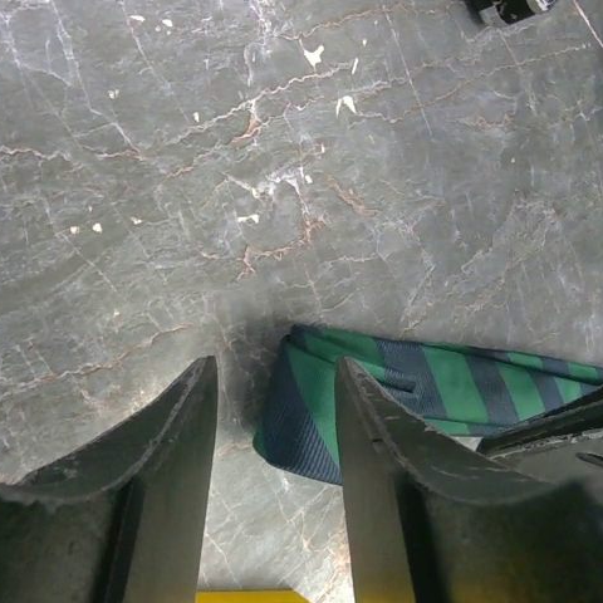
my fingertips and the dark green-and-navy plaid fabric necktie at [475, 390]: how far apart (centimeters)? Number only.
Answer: 15.5
